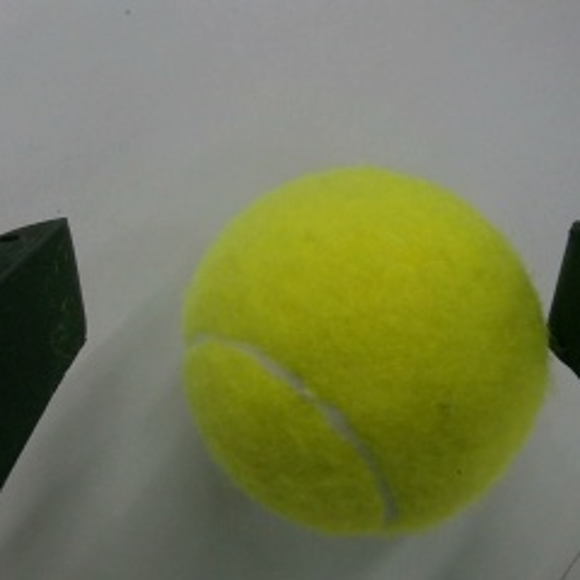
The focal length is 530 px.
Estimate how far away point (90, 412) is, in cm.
12.1
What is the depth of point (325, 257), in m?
0.074
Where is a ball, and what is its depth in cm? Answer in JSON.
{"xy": [363, 351], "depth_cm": 7.0}
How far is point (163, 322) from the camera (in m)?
0.128
